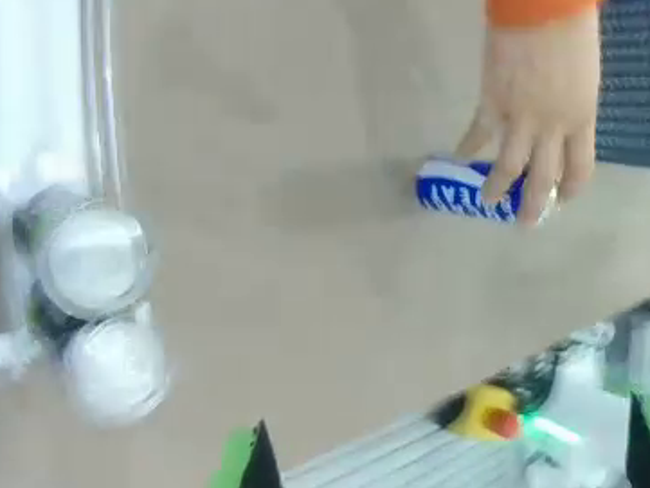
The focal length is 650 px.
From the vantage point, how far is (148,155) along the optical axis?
1.506ft

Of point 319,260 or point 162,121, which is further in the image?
point 319,260

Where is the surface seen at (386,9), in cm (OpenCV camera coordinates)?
(5.1, -20.9, 55.6)

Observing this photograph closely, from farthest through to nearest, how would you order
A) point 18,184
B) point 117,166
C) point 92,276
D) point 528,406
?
point 528,406 > point 117,166 > point 18,184 > point 92,276

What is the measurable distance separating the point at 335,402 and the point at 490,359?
0.212m

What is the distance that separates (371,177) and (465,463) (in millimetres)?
547

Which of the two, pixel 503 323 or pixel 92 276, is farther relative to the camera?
pixel 503 323

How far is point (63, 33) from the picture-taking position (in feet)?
1.336

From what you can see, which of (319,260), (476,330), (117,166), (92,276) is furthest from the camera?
(476,330)

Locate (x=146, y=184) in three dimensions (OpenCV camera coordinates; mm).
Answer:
(-130, -42, 462)

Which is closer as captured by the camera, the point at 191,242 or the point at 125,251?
the point at 125,251

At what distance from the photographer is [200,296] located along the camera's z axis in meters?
0.500

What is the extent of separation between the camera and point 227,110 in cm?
49.0

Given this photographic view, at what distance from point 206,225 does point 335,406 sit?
214mm

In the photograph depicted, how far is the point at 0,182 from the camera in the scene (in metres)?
0.399

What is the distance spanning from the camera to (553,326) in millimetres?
774

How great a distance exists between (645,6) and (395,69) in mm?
300

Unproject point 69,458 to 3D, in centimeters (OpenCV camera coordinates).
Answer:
(-19.6, 16.0, 45.1)

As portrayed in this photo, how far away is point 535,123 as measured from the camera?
0.431 m

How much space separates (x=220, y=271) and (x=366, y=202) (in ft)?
0.491

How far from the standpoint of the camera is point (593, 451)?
90.7 cm

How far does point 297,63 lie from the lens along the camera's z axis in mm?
516

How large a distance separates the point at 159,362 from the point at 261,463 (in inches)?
8.39
